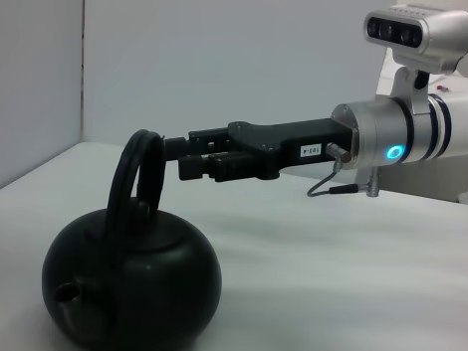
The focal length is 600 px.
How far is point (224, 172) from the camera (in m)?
0.45
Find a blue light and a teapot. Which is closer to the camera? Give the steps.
Blue light: at (394, 153), depth ~ 45.8 cm
Teapot: at (131, 272), depth ~ 39.3 cm
Comparison: 39.3 < 45.8
Closer to the camera: teapot
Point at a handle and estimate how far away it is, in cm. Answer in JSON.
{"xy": [142, 154], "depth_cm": 39.9}
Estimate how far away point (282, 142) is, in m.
0.45
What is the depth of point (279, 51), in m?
0.76
